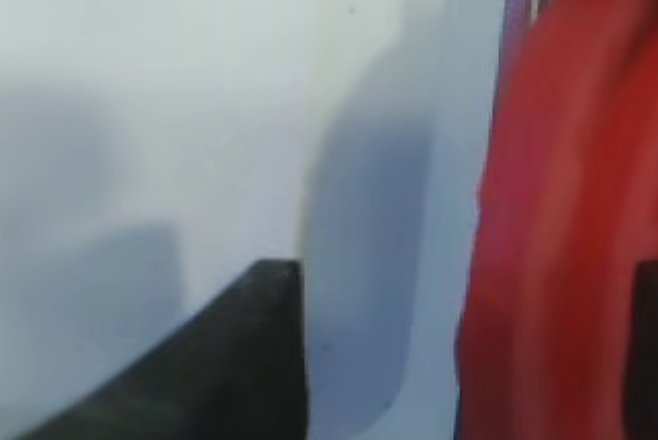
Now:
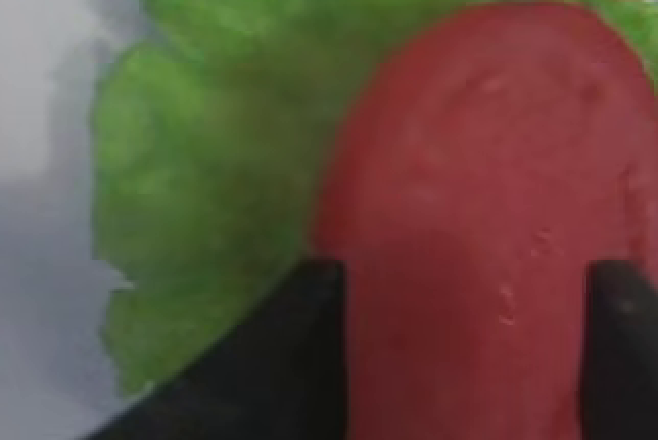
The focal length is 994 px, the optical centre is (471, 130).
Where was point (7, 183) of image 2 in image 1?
out of view
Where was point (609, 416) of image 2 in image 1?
on the gripper
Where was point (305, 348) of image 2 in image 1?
on the gripper
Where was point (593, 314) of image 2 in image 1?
on the gripper
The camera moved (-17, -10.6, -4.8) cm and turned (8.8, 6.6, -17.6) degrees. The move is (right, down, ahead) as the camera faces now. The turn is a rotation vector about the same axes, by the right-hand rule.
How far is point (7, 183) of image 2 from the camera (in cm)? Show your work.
Same point in image 1: out of view, so can't triangulate
Depth by eye ≈ 18.6 cm
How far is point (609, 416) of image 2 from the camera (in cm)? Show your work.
Same point in image 1: it moves with the camera, so can't triangulate
Depth by eye ≈ 10.5 cm
